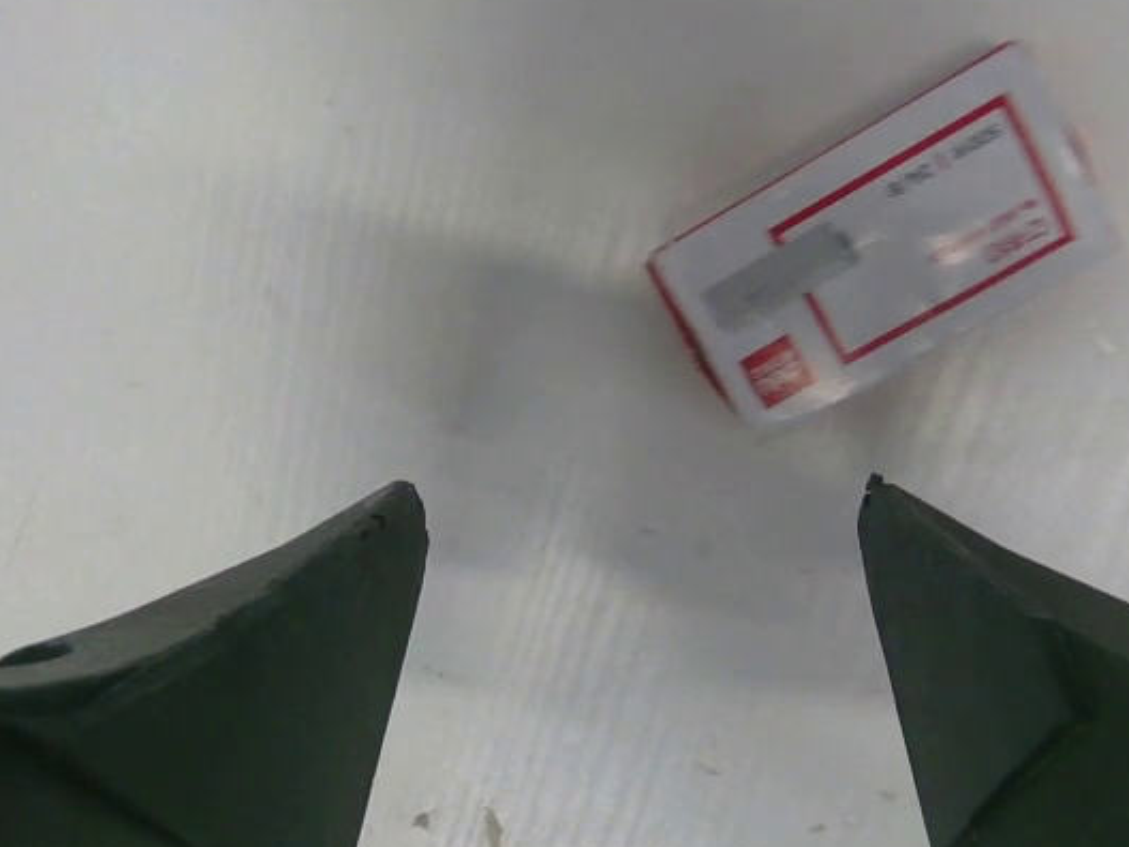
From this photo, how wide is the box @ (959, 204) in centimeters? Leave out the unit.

3.7

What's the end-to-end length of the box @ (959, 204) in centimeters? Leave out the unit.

7.0

